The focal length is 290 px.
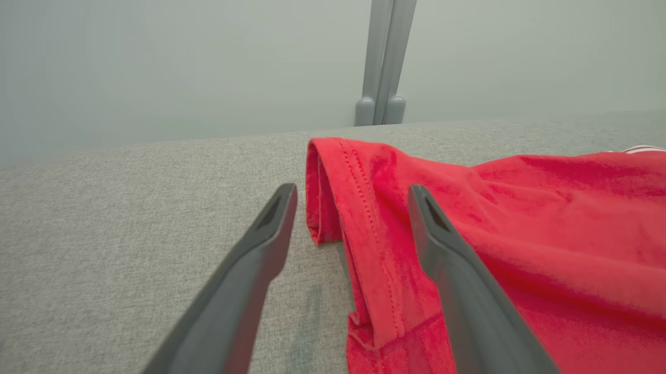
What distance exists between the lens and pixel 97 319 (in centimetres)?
14.9

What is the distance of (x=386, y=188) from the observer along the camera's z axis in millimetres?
142

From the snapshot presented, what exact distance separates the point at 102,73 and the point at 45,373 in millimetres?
491

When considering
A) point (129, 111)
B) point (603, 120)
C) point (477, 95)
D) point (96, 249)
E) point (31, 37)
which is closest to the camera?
point (96, 249)

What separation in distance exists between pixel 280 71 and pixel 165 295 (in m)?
0.43

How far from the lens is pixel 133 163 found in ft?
0.79

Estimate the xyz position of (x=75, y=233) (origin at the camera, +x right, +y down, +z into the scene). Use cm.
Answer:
(-16.9, 3.1, 18.7)

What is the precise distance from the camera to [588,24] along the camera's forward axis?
0.51 metres

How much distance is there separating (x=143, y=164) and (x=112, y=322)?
134 mm

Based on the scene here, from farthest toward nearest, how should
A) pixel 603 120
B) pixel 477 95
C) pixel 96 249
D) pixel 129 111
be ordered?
pixel 477 95, pixel 129 111, pixel 603 120, pixel 96 249

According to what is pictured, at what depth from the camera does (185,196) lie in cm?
21.1

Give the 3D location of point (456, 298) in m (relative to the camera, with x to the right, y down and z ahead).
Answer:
(0.029, 0.026, 0.066)

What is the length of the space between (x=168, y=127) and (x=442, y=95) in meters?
0.55

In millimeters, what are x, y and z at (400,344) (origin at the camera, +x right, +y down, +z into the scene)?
(33, 78, 140)

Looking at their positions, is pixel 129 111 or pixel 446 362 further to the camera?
pixel 129 111

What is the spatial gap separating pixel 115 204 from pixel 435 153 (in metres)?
0.26

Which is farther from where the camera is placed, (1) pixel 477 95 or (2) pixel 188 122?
(1) pixel 477 95

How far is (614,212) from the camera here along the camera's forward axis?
7.44 inches

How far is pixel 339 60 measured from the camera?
0.50 metres

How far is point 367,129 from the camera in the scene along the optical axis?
1.001 ft

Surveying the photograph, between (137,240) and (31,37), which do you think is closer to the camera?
(137,240)

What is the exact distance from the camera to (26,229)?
0.19 meters

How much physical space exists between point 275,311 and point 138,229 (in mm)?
110
